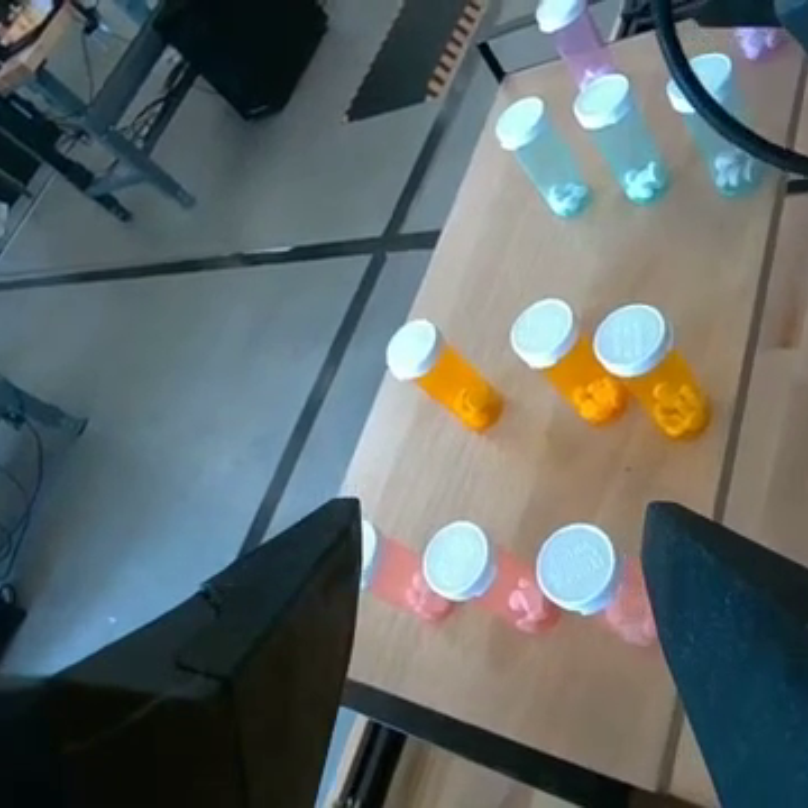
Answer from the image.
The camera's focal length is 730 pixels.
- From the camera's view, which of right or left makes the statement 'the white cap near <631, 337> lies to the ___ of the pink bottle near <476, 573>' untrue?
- Left
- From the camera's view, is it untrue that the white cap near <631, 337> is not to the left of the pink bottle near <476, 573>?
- No
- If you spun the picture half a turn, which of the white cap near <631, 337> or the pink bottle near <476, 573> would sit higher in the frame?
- The pink bottle
